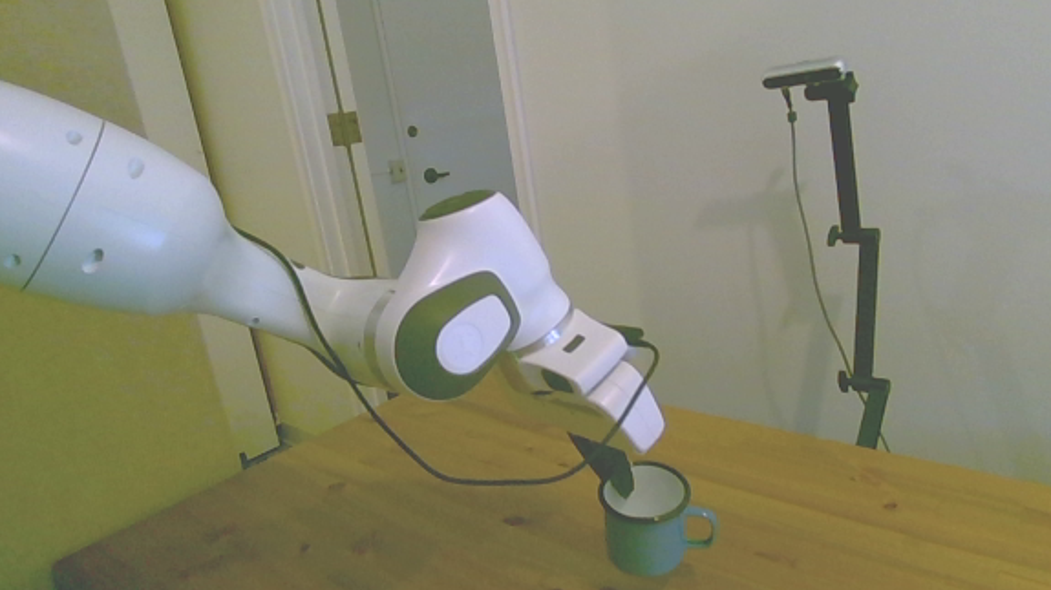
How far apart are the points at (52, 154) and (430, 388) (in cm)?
27.7
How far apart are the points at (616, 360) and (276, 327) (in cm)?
27.8
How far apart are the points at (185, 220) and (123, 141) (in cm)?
5.4
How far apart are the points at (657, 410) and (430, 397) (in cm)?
19.6
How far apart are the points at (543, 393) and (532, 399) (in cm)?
5.9
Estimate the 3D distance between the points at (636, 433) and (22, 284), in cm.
43.4
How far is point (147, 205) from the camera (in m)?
0.41
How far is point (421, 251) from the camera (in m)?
0.58
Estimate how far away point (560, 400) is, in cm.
67.9
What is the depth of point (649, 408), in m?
0.62
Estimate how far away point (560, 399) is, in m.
0.68
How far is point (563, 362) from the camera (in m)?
0.61
